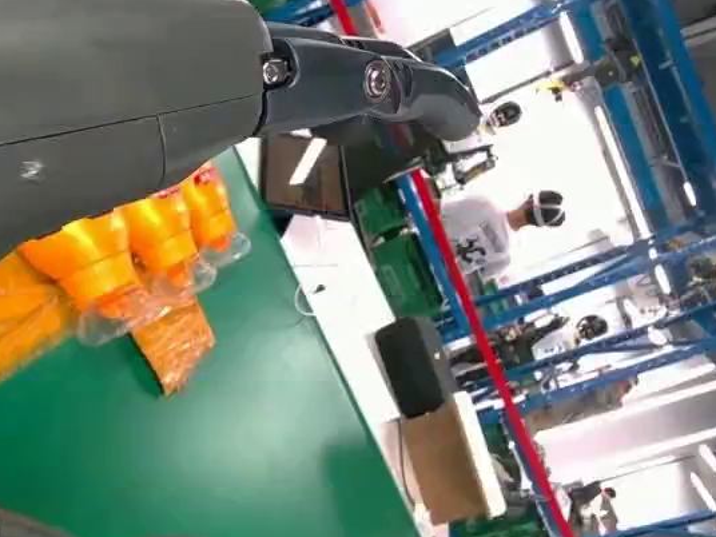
- The spot at pixel (116,275): more than 20 inches from the lens or not? (yes/no)
- no
- For the log: distance between the spot at pixel (116,275) and the spot at pixel (223,251)?
- About 8.9 inches.
- How far does the spot at pixel (96,306) sit from the spot at pixel (120,267)?
- The distance is about 1.4 inches.
- Identify the one closer to the camera: the spot at pixel (120,267) or the spot at pixel (223,251).
- the spot at pixel (120,267)
- Give the depth of the spot at pixel (96,306) relative to the camera.
- It's about 16.9 inches away.
- Tell me how far into the scene the spot at pixel (225,269) sits, measured from the camera.
- It's 29.0 inches away.
